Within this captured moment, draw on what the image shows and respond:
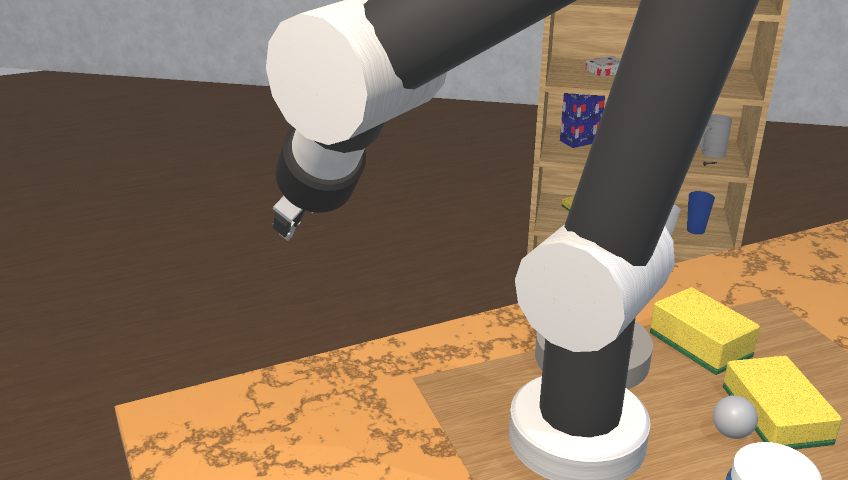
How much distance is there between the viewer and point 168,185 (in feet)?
11.039

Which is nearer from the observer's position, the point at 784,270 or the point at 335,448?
the point at 335,448

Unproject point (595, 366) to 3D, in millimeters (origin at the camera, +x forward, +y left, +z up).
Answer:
(701, -135, -100)

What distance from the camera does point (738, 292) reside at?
1006mm

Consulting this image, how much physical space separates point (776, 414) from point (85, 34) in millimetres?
4348

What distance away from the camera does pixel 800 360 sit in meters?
0.891

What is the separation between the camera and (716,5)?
538mm

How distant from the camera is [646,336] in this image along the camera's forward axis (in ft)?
2.900

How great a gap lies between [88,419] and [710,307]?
1.724 m

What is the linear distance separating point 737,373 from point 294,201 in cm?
43.4

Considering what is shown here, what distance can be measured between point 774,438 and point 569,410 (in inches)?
7.44

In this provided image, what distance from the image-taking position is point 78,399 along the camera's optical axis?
2239 mm

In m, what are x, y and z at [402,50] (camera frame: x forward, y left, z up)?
(0.592, 0.014, 0.126)

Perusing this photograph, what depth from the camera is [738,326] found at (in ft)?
2.870

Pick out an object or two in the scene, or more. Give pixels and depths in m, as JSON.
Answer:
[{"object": "ball", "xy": [735, 417], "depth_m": 0.767}]

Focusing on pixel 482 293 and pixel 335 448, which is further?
pixel 482 293

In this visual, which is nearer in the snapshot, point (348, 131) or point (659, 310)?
point (348, 131)

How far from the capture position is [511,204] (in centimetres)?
324.5
